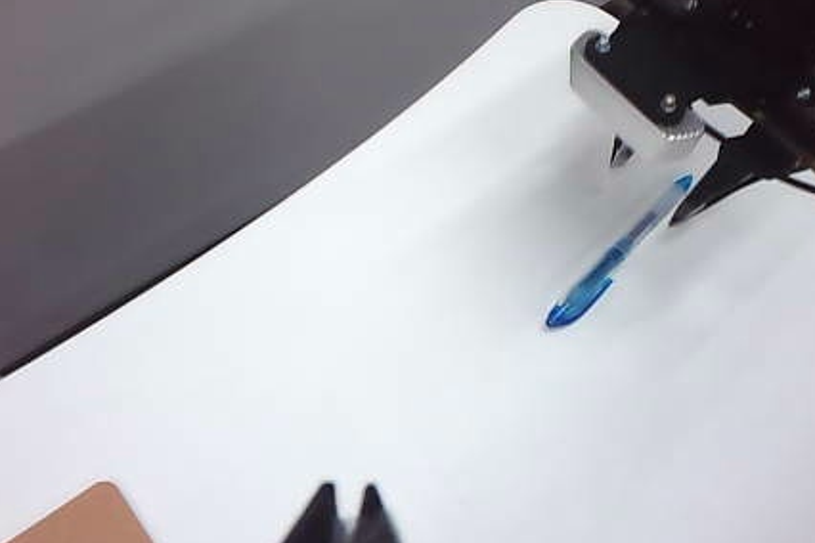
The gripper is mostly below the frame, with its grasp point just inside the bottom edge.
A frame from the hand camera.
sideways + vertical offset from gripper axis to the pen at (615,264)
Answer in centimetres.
Right by 11.4 centimetres / down by 21.4 centimetres
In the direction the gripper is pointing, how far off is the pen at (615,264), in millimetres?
353 millimetres
